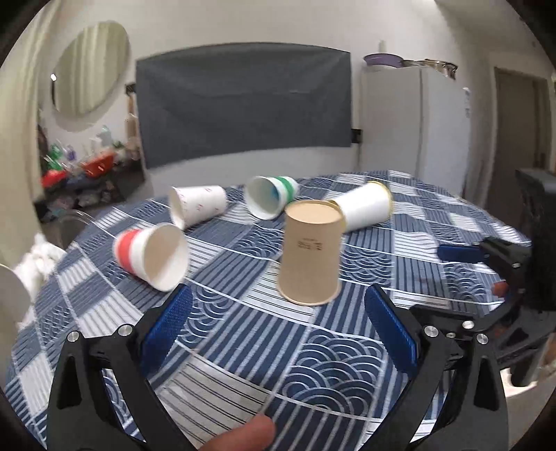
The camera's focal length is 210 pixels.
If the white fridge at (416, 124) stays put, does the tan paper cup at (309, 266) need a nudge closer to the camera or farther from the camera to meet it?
farther
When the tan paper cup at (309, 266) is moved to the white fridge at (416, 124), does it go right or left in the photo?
right
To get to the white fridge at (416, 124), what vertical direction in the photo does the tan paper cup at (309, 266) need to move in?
up
